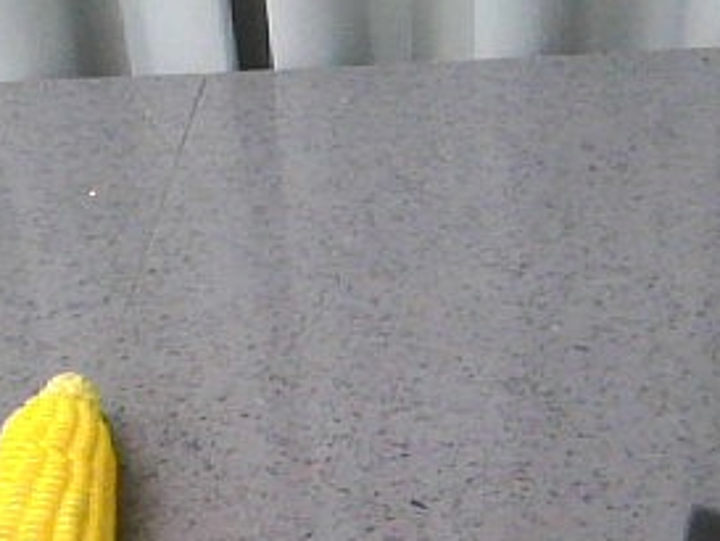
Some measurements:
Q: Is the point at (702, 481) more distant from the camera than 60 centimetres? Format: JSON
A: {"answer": false}
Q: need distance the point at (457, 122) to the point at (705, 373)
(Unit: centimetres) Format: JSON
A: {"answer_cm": 23.0}
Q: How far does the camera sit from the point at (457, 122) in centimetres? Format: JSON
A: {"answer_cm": 67.1}
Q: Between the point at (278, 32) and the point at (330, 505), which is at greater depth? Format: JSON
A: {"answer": "point at (278, 32)"}
